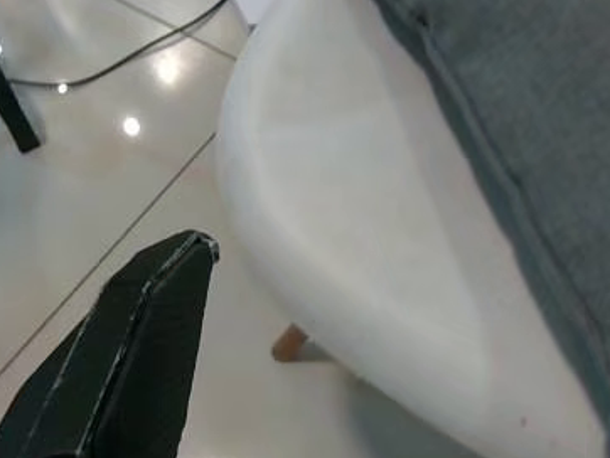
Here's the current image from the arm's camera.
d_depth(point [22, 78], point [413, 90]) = 55 centimeters
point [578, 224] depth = 27 centimeters
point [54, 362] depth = 8 centimeters
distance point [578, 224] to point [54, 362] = 24 centimeters
